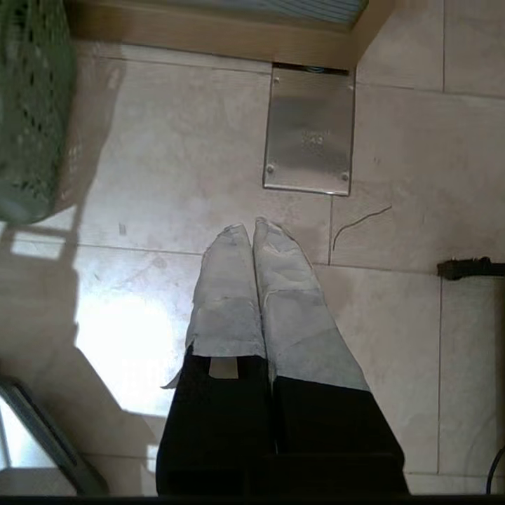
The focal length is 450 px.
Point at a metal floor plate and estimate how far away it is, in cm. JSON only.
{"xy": [313, 95], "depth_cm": 81.1}
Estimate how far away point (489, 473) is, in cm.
78.7
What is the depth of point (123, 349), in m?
0.762
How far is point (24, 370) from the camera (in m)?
0.752
